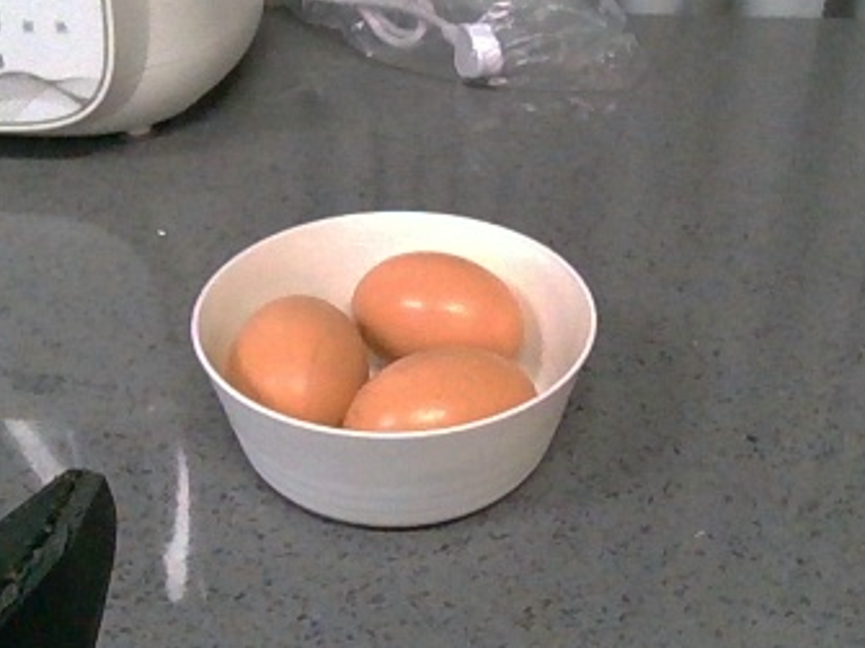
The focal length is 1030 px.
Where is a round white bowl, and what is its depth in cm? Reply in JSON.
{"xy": [349, 476], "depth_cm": 27.1}
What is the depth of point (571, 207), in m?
0.46
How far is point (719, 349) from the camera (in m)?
0.37
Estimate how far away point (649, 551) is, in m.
0.28
